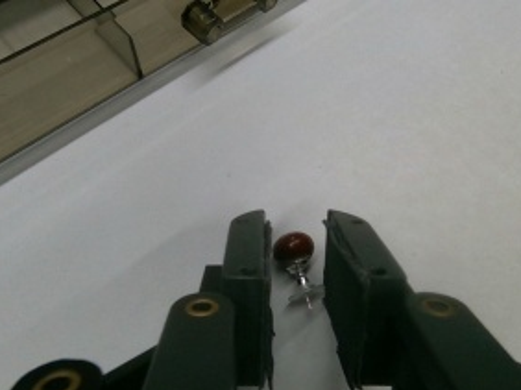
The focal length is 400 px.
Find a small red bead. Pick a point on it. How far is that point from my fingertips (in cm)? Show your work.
Where the fingertips would meet: pixel (289, 248), depth ≈ 11.4 cm
Small red bead: pixel (294, 244), depth ≈ 10.3 cm
Forward = object depth - fingertip depth = 10.3 - 11.4 = -1.1 cm
Right of the fingertips ≈ 0.0 cm
Down from the fingertips ≈ -0.2 cm
Straight-line distance = sqrt(forward^2 + right^2 + down^2) = sqrt((-1.1)^2 + 0.0^2 + (-0.2)^2) = 1.1 cm
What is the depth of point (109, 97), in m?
0.135
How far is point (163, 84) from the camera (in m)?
0.140
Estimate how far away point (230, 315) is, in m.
0.066
